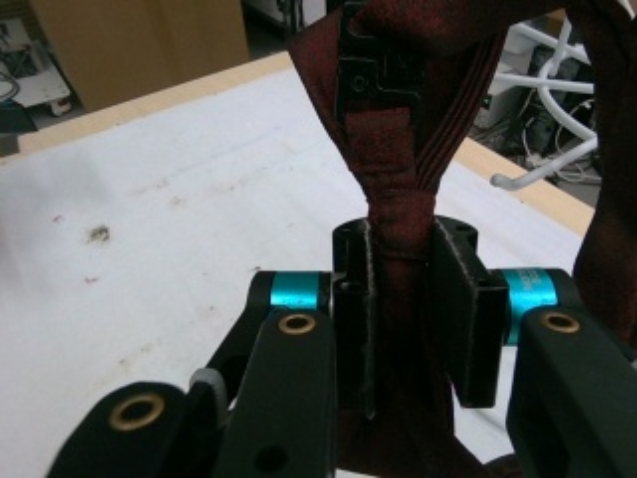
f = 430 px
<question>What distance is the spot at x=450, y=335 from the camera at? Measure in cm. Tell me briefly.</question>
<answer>The spot at x=450, y=335 appears at a camera distance of 8.7 centimeters.</answer>
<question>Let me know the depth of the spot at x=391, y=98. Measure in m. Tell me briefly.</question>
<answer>The range from the camera to the spot at x=391, y=98 is 0.094 meters.</answer>
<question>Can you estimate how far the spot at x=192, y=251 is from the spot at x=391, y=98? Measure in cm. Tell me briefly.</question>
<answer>distance from the spot at x=391, y=98 to the spot at x=192, y=251 is roughly 32.6 centimeters</answer>
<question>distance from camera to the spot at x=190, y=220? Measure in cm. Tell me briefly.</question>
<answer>The spot at x=190, y=220 lies at roughly 42.0 centimeters from the camera.</answer>
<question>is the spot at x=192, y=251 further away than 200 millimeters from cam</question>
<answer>Yes</answer>
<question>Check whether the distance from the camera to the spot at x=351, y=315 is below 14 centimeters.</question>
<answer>Yes</answer>
